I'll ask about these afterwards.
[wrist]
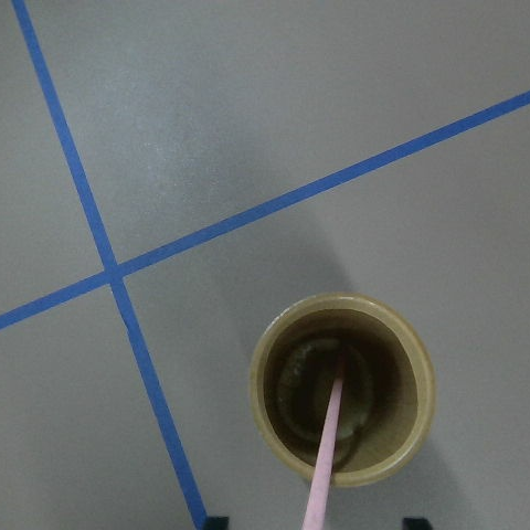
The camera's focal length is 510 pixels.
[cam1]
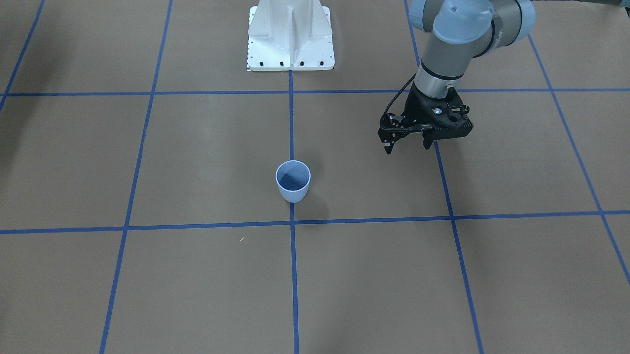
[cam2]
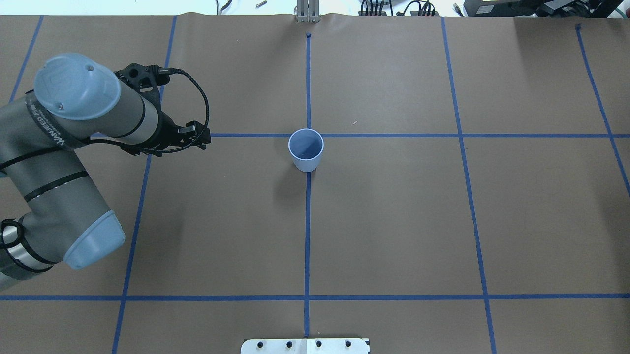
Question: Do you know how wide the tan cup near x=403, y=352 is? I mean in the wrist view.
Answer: That'd be about 7.9 cm.

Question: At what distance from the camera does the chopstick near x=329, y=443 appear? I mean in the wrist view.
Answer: It's about 22.7 cm away.

